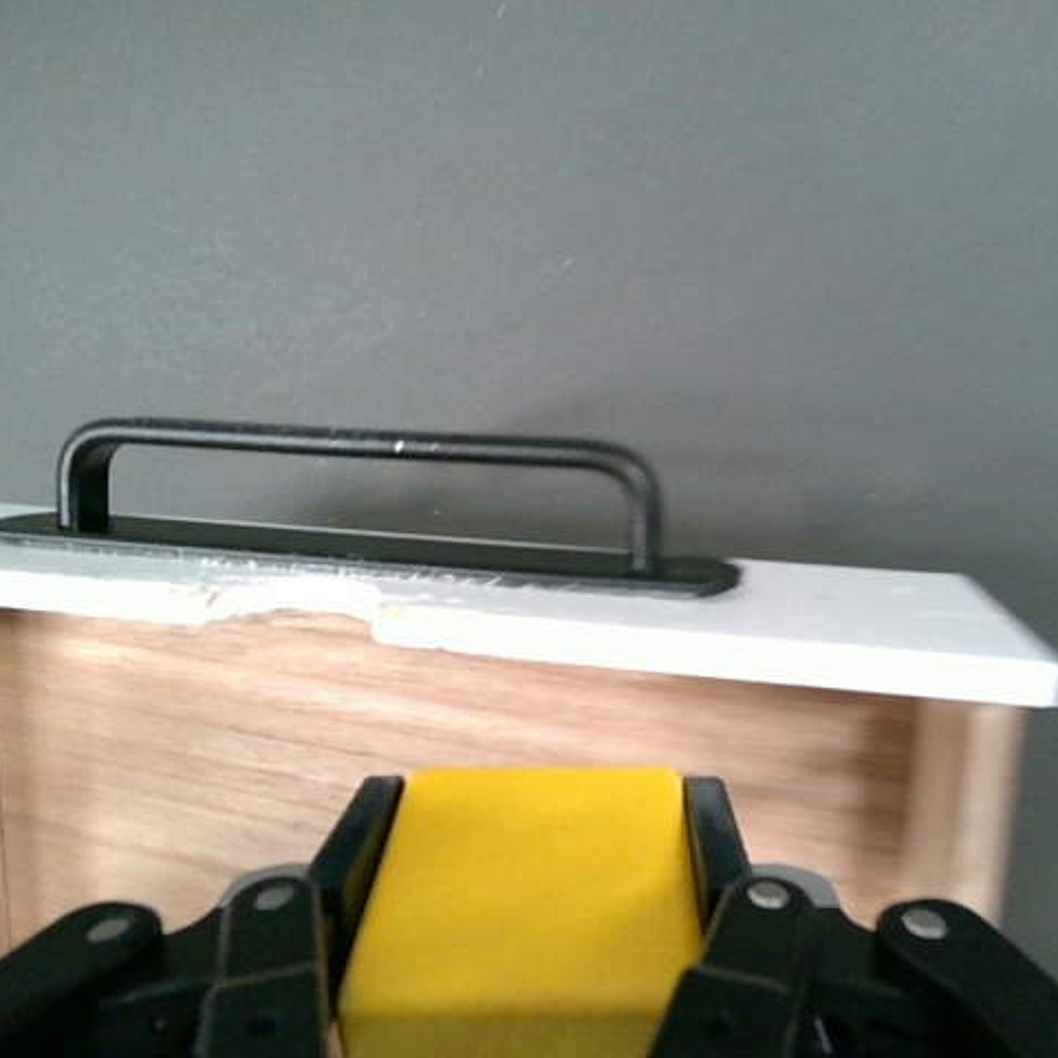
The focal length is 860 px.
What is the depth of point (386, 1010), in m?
0.105
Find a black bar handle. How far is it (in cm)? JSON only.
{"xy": [82, 468], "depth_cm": 21.9}
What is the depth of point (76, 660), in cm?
26.4
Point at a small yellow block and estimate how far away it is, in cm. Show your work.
Location: (527, 926)
Endpoints: (364, 912), (697, 912)
Apparent size = 697 - 364 = 333 px
Real size ≈ 4.7 cm
Distance = focal length × real size / apparent size = 860 × 4.7 / 333 = 12.1 cm
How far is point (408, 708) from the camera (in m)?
0.248
